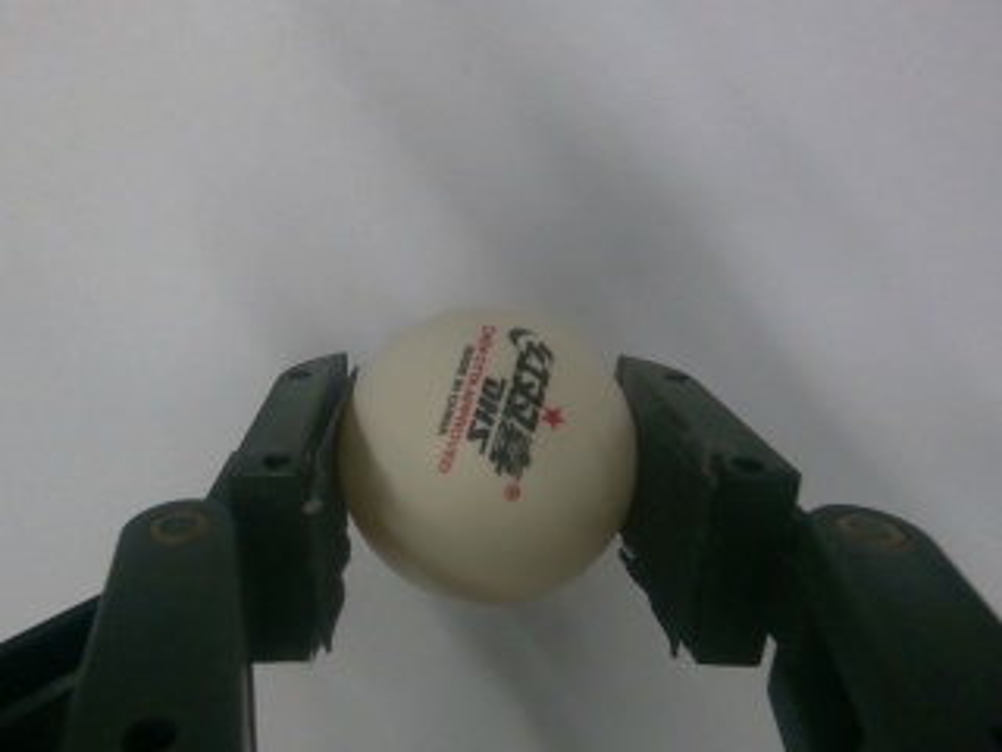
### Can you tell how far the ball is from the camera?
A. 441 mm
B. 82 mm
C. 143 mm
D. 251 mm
B

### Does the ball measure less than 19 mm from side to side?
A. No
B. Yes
A

